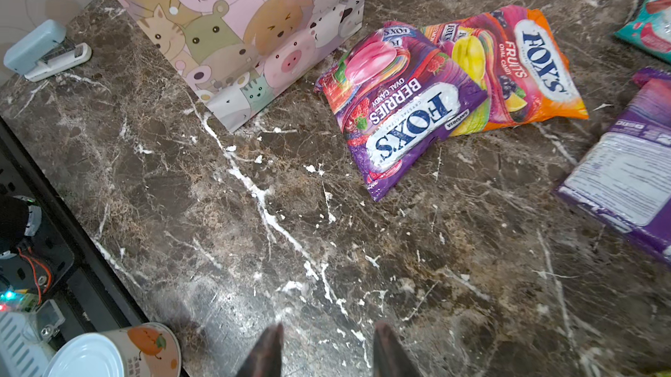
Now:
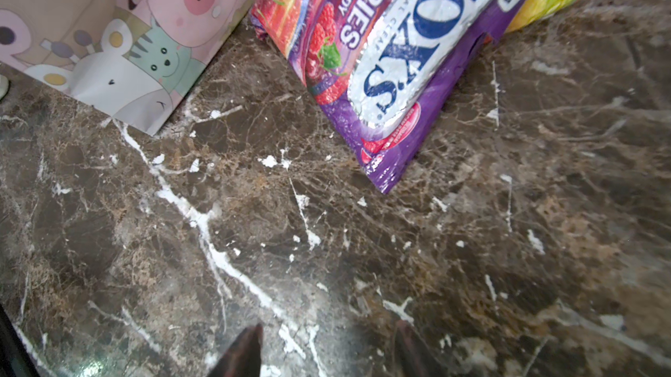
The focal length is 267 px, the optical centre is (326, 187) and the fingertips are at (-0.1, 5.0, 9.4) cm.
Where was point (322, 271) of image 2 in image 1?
[334, 236]
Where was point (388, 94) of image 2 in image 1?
[387, 151]
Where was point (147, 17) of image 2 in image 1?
[260, 71]
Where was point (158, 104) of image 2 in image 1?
[243, 115]
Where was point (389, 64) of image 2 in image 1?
[391, 137]
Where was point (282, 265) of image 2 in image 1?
[311, 229]
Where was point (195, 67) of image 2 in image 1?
[271, 98]
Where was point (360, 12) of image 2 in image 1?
[382, 109]
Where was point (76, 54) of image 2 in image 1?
[222, 86]
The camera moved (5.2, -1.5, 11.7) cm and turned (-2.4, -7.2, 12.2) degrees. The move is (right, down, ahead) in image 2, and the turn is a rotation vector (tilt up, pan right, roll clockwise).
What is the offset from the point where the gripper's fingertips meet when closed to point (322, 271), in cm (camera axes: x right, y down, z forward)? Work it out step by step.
In image 1: (334, 236)
Lens distortion: small
With the camera's turn undone = (334, 236) rotated by (2.4, 7.2, -12.2) degrees = (377, 219)
Disparity in x = 377 − 322 = 55 px
Pixels from centre = 377 − 326 = 51 px
Depth = (focal length × move right − pixels from centre × move ahead) ÷ disparity = (267 × 5.2 − 51 × 11.7) ÷ 55 = (1388.4 − 596.7) ÷ 55 = 791.7 ÷ 55 = 14.4 cm
Right of the camera ≈ -0.2 cm
Down from the camera ≈ 4.2 cm
From the fingertips = (right, down, depth) − fingertips = (-0.2, 4.2, 14.4) − (-0.1, 5.0, 9.4) = (-0.1, -0.8, 5.0) cm
Is that point where the fingertips would close? no
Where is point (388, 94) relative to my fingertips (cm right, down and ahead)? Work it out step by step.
In image 1: (387, 151)
Lens distortion: small
With the camera's turn undone = (387, 151) rotated by (2.4, 7.2, -12.2) degrees = (413, 122)
Disparity in y = 122 − 94 = 28 px
Pixels from centre = 122 − 187 = -65 px
Depth = (focal length × move down − pixels from centre × move ahead) ÷ disparity = (267 × (-1.5) − (-65) × 11.7) ÷ 28 = (-400.5 − (-760.5)) ÷ 28 = 360 ÷ 28 = 12.9 cm
Right of the camera ≈ 3.0 cm
Down from the camera ≈ -4.2 cm
From the fingertips = (right, down, depth) − fingertips = (3.0, -4.2, 12.9) − (-0.1, 5.0, 9.4) = (3.1, -9.2, 3.5) cm
Is that point where the fingertips would close? no
